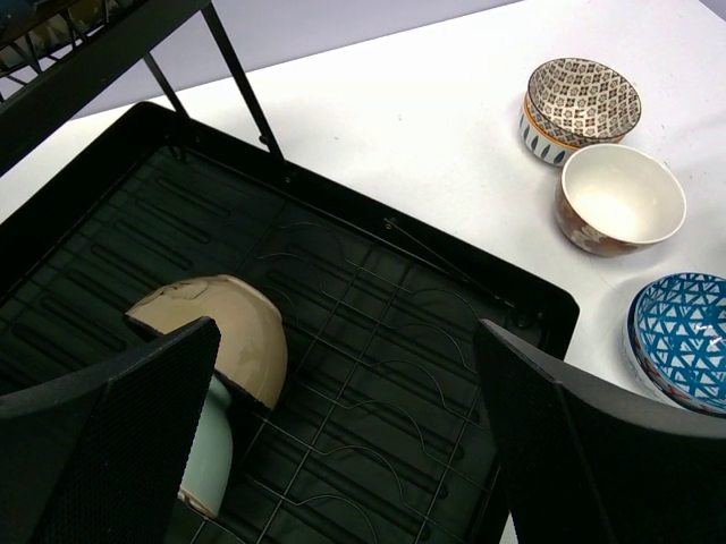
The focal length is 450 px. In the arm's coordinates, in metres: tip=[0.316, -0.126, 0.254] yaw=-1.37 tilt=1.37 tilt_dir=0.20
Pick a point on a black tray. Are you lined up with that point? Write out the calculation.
Black tray: at (374, 448)
Going straight down, the gripper lands at: (345, 431)
Offset right in the picture ≈ 0.023 m
Offset up in the picture ≈ -0.012 m
Picture right, in the arm's axes = (cos(yaw), sin(yaw)) = (cos(-1.37), sin(-1.37)) = (0.199, -0.980)
Picture up, in the arm's axes = (-sin(yaw), cos(yaw)) = (0.980, 0.199)
Move = offset right · picture right + offset up · picture up = 0.023 · (0.199, -0.980) + (-0.012) · (0.980, 0.199) = (-0.007, -0.025) m
Goal = tip + move = (0.316, -0.126) + (-0.007, -0.025) = (0.309, -0.151) m
Length of the move = √((-0.007)² + (-0.025)²) = 0.026 m
Lined up (within 0.02 m)? 0.026 ≥ 0.02, so no
